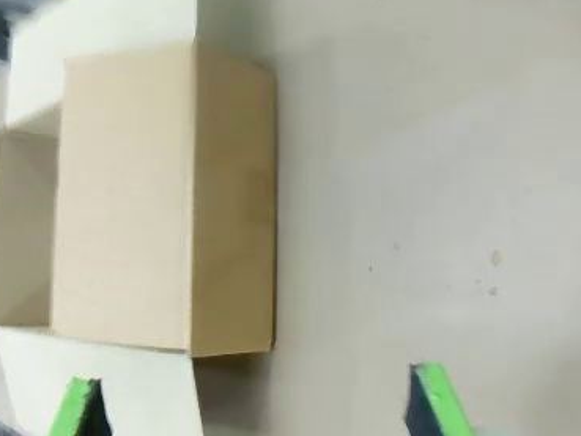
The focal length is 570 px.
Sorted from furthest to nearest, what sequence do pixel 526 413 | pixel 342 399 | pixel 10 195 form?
pixel 10 195
pixel 342 399
pixel 526 413

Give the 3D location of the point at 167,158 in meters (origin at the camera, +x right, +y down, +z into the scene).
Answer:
(-0.091, -0.045, 0.417)

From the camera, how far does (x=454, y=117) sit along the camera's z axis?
0.405m

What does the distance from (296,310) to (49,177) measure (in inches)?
15.66

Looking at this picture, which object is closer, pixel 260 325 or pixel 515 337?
pixel 515 337

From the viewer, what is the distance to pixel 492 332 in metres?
0.373

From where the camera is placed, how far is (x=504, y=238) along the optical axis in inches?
14.77

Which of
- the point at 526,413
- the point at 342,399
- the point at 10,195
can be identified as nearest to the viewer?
the point at 526,413

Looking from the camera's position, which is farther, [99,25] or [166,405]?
[99,25]

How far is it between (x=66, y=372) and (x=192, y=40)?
326 millimetres

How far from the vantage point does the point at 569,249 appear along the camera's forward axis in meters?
0.348

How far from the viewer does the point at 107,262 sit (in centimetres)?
41.9

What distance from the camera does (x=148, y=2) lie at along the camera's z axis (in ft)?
1.577

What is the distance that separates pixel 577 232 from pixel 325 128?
22.1cm

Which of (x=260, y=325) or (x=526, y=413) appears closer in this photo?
(x=526, y=413)

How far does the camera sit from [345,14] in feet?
1.540

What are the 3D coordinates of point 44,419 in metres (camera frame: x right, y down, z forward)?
(-0.265, 0.222, 0.555)

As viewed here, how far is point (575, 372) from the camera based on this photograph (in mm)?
335

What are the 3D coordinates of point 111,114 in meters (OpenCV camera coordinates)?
(-0.142, -0.084, 0.433)

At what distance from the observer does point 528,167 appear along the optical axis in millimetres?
369

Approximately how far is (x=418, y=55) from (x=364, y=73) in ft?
0.160

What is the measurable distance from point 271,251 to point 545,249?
0.744 ft

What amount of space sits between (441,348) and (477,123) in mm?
163
